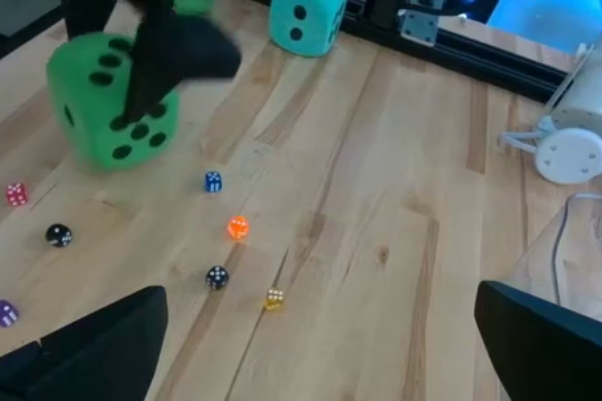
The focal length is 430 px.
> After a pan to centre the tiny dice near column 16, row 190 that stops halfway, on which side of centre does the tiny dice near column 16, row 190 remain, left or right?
left
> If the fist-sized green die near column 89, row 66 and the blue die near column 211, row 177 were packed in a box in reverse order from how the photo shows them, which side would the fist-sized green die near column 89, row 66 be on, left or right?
right
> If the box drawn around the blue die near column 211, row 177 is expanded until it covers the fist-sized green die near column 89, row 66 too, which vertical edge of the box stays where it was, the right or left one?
right
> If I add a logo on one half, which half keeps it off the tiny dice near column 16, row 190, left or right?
right
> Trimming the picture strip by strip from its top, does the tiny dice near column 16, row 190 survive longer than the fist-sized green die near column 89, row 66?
yes
